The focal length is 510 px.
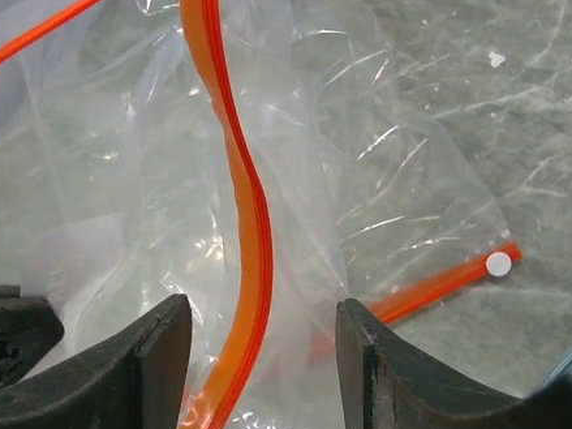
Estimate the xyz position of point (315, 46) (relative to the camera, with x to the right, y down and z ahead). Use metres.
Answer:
(0.024, -0.135, 0.423)

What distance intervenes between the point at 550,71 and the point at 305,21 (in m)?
0.192

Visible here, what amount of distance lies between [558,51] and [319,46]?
0.177 m

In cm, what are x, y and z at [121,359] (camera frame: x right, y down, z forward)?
(-3.0, 2.7, 9.3)

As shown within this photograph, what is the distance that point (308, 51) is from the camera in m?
0.423

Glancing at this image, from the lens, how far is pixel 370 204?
37.1cm

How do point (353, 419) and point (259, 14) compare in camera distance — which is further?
point (259, 14)

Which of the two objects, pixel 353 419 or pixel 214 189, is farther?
pixel 214 189

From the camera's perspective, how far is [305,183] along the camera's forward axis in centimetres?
38.7

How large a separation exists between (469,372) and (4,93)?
1.553 ft

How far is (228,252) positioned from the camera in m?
0.381

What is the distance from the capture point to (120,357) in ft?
0.306

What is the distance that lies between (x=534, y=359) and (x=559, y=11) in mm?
257

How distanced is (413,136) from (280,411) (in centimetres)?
21.8

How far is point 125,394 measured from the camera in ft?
0.289

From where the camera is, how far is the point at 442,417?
2.33 inches

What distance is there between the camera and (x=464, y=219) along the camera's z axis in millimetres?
353

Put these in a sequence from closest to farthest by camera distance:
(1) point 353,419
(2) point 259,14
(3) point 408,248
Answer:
(1) point 353,419, (3) point 408,248, (2) point 259,14

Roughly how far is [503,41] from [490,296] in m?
0.195

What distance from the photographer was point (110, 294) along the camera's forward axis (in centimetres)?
38.9

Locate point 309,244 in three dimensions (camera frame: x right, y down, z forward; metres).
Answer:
(0.017, 0.022, 0.374)

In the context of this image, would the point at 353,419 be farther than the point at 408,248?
No

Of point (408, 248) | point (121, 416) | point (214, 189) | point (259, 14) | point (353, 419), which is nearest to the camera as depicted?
point (121, 416)
